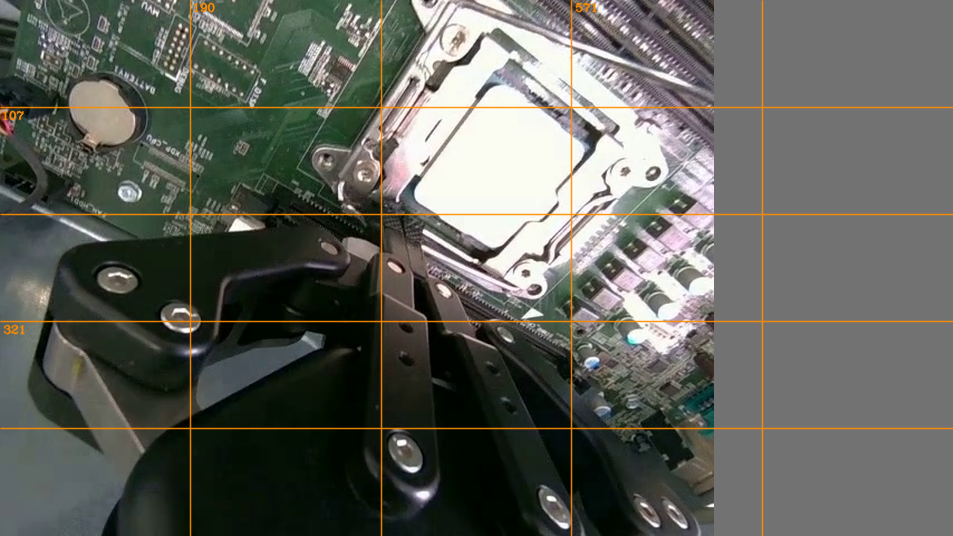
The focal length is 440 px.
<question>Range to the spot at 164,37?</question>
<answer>12.8 cm</answer>
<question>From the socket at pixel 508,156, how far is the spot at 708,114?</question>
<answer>6.3 cm</answer>
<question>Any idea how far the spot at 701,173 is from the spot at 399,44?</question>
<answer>11.0 cm</answer>
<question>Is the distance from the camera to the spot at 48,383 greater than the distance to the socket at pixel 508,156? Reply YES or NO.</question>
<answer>NO</answer>
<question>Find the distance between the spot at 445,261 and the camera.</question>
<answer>16.4 cm</answer>
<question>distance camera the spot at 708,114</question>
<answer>13.5 cm</answer>
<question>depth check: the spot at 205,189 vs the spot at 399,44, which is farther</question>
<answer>the spot at 205,189</answer>
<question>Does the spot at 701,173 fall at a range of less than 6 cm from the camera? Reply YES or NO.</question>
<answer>NO</answer>
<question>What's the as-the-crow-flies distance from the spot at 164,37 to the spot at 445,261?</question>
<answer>11.6 cm</answer>
